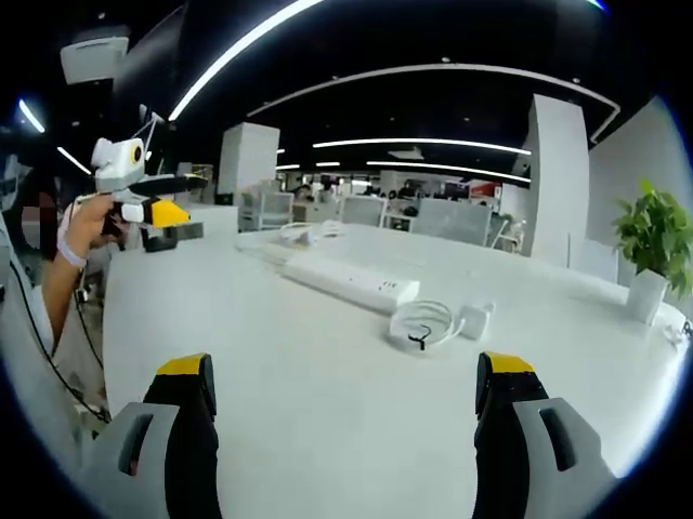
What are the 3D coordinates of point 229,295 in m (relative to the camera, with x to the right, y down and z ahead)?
(-0.155, 0.049, 0.277)

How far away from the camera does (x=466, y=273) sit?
473 mm

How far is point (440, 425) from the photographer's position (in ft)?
0.371

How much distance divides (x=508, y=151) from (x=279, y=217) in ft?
14.091

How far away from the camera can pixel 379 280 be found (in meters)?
0.301

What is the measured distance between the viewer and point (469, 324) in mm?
218

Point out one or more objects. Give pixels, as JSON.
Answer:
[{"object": "coiled white cord", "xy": [423, 323]}]

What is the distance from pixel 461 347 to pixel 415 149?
16.345 ft

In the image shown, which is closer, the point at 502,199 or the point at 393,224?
the point at 393,224

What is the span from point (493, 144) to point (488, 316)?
14.965 feet

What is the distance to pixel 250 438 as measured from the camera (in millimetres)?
96

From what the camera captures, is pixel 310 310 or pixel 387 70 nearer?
pixel 310 310

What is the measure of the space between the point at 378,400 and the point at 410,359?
6.0cm

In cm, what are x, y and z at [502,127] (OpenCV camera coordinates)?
(252.4, -211.6, 255.4)

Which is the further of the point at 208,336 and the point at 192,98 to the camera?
the point at 192,98

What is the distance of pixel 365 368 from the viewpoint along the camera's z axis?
0.174 metres

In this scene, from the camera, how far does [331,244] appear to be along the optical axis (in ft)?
2.117

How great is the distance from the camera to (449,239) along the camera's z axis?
1.231 metres
